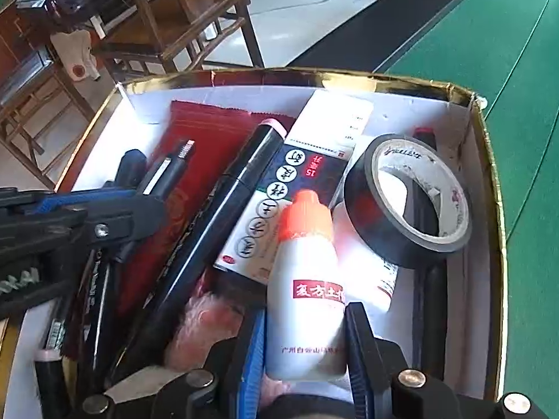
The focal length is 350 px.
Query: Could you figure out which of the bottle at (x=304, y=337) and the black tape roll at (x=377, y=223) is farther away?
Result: the black tape roll
